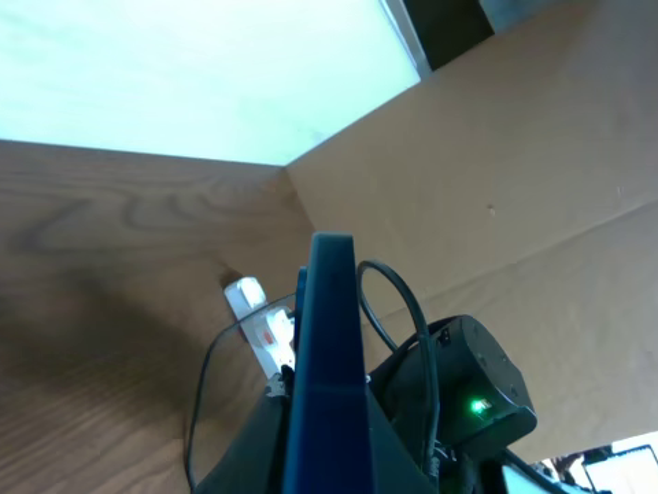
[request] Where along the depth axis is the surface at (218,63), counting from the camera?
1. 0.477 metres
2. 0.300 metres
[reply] 1
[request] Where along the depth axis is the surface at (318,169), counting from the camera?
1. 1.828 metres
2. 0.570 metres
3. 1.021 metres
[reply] 3
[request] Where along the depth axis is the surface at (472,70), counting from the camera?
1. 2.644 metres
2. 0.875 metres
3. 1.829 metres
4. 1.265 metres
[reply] 2
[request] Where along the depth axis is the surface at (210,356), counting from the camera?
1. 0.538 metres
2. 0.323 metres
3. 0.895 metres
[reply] 1
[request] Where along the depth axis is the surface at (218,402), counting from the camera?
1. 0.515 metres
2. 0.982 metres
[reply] 1
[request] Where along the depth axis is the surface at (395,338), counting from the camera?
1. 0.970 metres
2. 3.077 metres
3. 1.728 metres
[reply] 1
